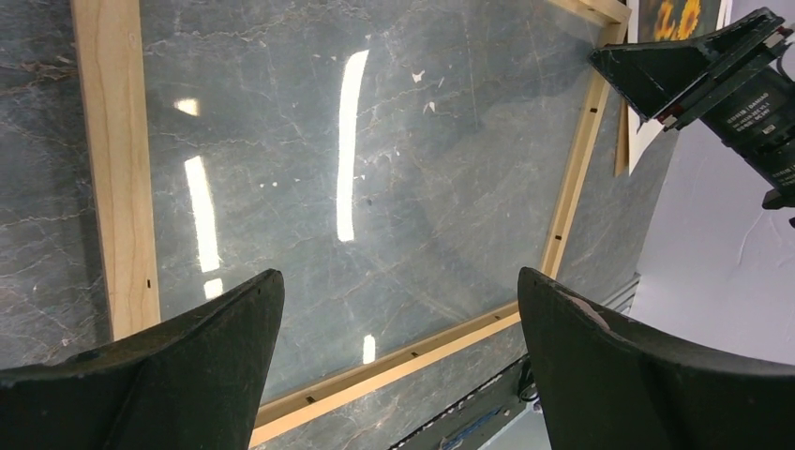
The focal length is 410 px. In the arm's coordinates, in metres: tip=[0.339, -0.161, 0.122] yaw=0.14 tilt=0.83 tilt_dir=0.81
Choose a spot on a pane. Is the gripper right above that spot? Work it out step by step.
Pane: at (363, 124)
Where the gripper would land: (270, 199)
Offset right in the picture ≈ 0.065 m
Offset up in the picture ≈ 0.035 m
Picture right, in the arm's axes = (cos(yaw), sin(yaw)) = (cos(0.14), sin(0.14)) = (0.990, 0.140)
Picture up, in the arm's axes = (-sin(yaw), cos(yaw)) = (-0.140, 0.990)
Move = offset right × picture right + offset up × picture up = 0.065 × (0.990, 0.140) + 0.035 × (-0.140, 0.990) = (0.059, 0.044) m
New position = tip + move = (0.339, -0.161) + (0.059, 0.044) = (0.398, -0.117) m
Distance to move = √(0.059² + 0.044²) = 0.074 m
Lined up (within 0.02 m)? 0.074 ≥ 0.02, so no
